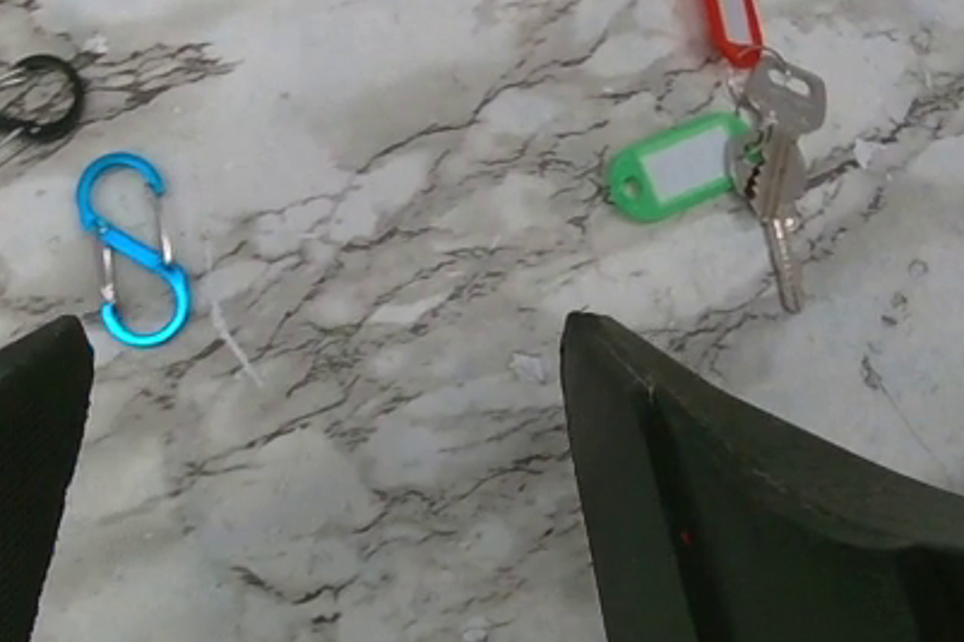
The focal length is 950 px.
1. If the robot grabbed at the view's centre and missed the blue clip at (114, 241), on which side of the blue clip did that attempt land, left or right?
right
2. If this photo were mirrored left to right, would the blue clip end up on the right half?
yes
